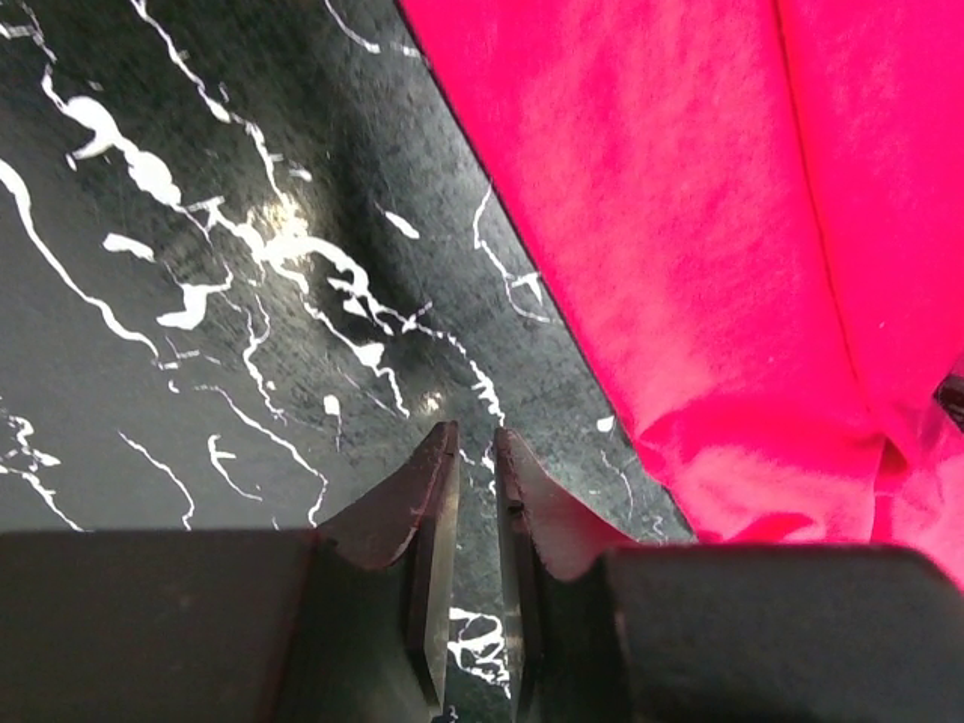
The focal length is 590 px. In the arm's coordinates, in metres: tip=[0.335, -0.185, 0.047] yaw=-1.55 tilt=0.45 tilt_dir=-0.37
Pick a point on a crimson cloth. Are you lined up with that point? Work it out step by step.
Crimson cloth: at (728, 181)
Going straight down, the gripper lands at: (456, 378)
Gap right in the image ~ 0.073 m
Gap up in the image ~ 0.059 m
Image right, in the arm's axes = (cos(yaw), sin(yaw)) = (cos(-1.55), sin(-1.55)) = (0.021, -1.000)
Image up, in the arm's axes = (-sin(yaw), cos(yaw)) = (1.000, 0.021)
Move = gap right * image right + gap up * image up = 0.073 * (0.021, -1.000) + 0.059 * (1.000, 0.021) = (0.061, -0.072) m
Target = tip + move = (0.335, -0.185) + (0.061, -0.072) = (0.396, -0.257) m
Distance to move = sqrt(0.061**2 + (-0.072)**2) = 0.094 m
Lined up (within 0.02 m)? 0.094 >= 0.02, so no
